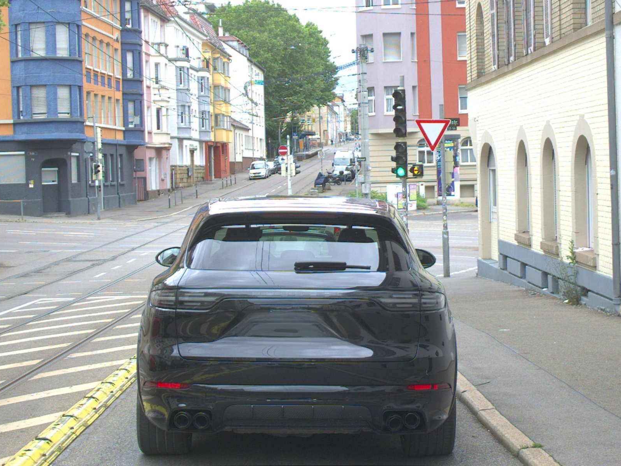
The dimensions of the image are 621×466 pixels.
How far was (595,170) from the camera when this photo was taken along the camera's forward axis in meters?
20.2

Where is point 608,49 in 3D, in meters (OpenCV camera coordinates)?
(4.15, -2.54, 18.53)

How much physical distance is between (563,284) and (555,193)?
165 centimetres

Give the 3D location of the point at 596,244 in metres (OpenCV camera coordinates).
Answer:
(4.35, 0.18, 20.23)

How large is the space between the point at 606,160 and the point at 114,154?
183 feet

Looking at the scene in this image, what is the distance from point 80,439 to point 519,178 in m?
18.8

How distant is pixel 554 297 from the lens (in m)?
22.1

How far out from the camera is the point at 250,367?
741cm

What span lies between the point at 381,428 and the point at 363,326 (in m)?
0.58

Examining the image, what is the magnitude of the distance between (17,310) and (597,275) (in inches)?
383

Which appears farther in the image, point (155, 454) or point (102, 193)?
point (102, 193)

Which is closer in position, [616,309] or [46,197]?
[616,309]

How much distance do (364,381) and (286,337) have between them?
503 millimetres

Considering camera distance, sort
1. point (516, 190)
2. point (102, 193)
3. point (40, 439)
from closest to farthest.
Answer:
point (40, 439)
point (516, 190)
point (102, 193)

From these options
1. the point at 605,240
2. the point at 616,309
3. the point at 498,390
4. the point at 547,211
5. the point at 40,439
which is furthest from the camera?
the point at 547,211

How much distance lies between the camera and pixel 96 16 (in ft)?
255

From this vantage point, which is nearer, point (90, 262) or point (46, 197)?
point (90, 262)

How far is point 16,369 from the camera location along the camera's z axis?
541 inches

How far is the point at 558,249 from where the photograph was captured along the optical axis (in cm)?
2242

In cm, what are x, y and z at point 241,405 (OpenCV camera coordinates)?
(-38, 95, 739)

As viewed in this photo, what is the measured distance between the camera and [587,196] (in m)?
20.2

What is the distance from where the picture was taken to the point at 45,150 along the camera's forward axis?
72.1m

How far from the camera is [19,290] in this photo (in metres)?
28.6
